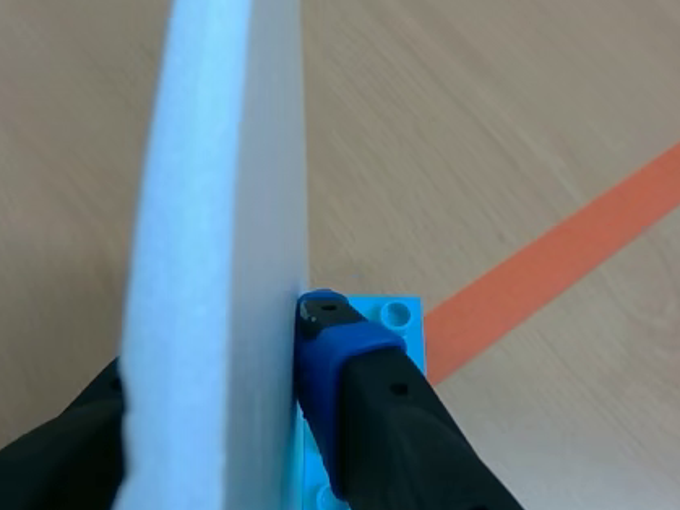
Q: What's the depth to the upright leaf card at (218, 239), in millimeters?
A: The camera is 67 millimeters from the upright leaf card at (218, 239).
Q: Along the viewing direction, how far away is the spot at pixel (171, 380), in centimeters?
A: 6.2 centimeters or so.
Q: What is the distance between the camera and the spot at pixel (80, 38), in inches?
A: 9.7 inches from the camera.
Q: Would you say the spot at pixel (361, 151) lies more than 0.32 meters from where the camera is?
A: No
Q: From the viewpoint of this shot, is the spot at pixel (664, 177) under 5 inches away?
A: No
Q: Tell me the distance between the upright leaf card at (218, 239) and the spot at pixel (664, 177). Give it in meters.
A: Roughly 0.228 meters.
